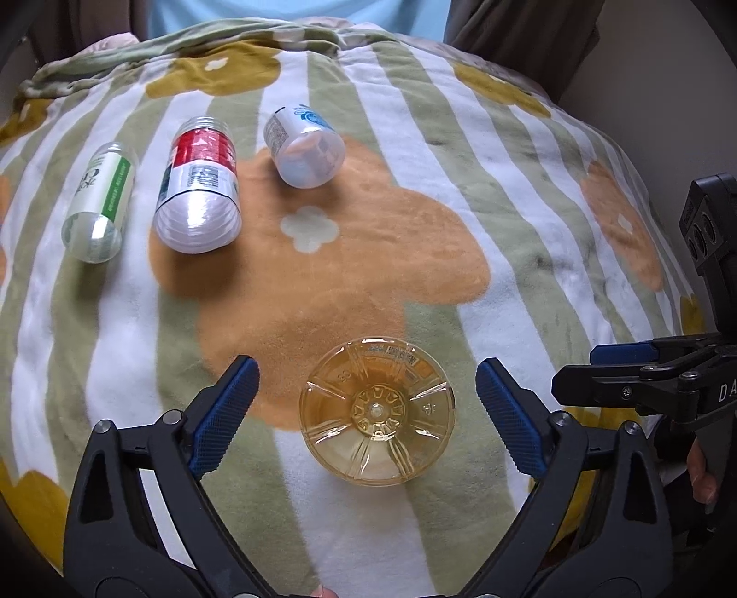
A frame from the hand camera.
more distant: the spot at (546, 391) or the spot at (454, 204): the spot at (454, 204)
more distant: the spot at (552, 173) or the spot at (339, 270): the spot at (552, 173)
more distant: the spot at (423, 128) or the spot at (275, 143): the spot at (423, 128)
